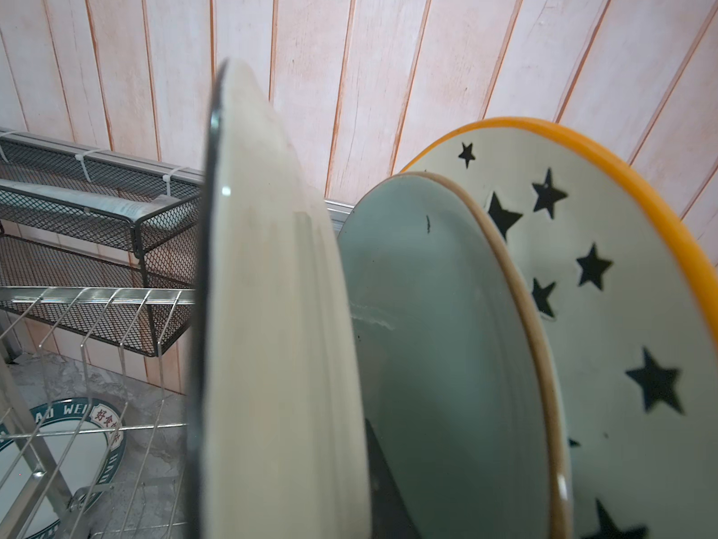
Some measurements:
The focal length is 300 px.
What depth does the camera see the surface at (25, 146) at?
32.3 cm
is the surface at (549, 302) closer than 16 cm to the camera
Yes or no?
yes
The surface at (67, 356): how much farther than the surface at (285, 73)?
22.2 cm
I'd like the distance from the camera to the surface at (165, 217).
25.1 cm
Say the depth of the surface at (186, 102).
32.9 cm
